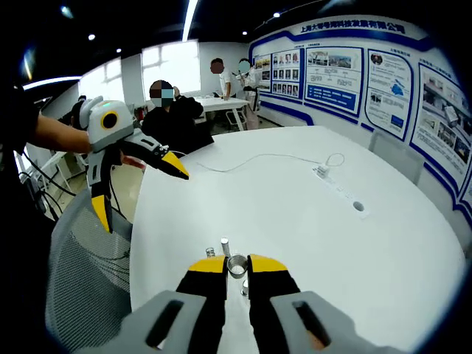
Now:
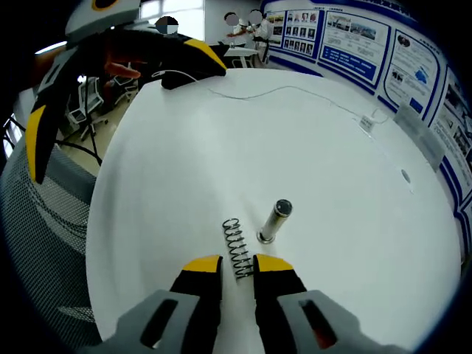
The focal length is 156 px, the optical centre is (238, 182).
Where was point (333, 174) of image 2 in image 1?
[275, 222]
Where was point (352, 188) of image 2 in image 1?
[289, 229]
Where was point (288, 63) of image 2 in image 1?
[278, 106]
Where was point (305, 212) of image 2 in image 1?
[250, 246]
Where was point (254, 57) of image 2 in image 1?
[246, 107]
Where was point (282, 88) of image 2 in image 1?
[256, 155]
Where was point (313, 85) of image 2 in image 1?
[285, 143]
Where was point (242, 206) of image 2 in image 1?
[217, 243]
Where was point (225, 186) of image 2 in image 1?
[209, 234]
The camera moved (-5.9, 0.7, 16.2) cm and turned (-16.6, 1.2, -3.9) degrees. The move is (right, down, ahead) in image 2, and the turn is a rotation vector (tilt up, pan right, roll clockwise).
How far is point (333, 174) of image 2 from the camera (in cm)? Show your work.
In image 1: (275, 222)
Lens distortion: too large to triangulate
Depth by eye ≈ 18.8 cm
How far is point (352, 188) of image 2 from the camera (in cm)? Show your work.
In image 1: (289, 229)
Lens distortion: too large to triangulate
Depth by eye ≈ 17.5 cm
